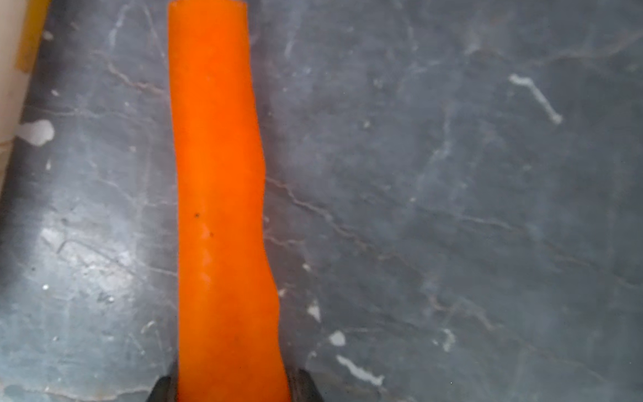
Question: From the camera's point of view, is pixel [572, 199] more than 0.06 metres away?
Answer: Yep.

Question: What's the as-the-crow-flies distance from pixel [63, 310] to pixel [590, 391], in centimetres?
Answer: I get 13.6 centimetres.

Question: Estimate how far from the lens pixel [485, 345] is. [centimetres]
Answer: It's roughly 10.7 centimetres from the lens.

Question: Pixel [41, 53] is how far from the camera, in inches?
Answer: Around 2.7 inches.

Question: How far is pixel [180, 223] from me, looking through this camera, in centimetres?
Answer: Depth: 7.5 centimetres.

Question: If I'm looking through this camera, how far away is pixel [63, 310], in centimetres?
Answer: Estimated at 8.1 centimetres.

